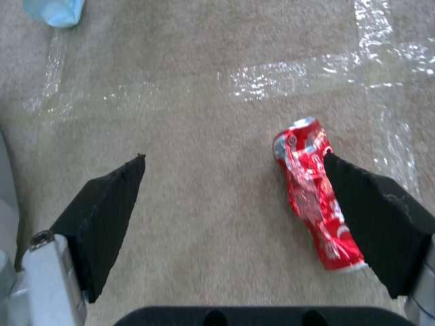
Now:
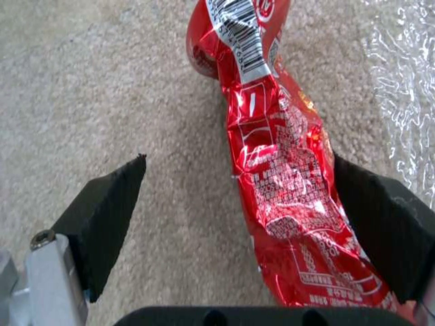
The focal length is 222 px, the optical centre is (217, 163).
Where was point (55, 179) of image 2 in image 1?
[211, 168]
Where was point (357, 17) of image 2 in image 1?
[370, 133]
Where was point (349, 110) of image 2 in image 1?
hidden
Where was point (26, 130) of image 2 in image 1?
[200, 142]
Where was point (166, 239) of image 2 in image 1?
[262, 210]
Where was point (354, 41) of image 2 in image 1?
[367, 143]
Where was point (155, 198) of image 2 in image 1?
[260, 190]
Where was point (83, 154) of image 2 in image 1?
[226, 160]
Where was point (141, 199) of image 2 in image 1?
[253, 189]
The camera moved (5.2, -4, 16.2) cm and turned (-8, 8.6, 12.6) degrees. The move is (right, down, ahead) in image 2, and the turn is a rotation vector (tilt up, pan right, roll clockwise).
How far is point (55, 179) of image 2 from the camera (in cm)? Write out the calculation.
Same point in image 1: (211, 168)
Lens distortion: small
Corrected for the turn = (211, 168) rotated by (8, -8.6, -12.6) degrees = (175, 142)
Parallax in x = 175 − 55 = 120 px
Pixels from centre = 175 − 217 = -42 px
Depth = (focal length × move right − pixels from centre × move ahead) ÷ parallax = (222 × 5.2 − (-42) × 16.2) ÷ 120 = (1154.4 − (-680.4)) ÷ 120 = 1834.8 ÷ 120 = 15.3 cm
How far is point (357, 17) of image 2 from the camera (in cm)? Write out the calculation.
Same point in image 1: (370, 133)
Lens distortion: small, but non-square pixels can throw off triangulation
Depth by eye ≈ 13.1 cm
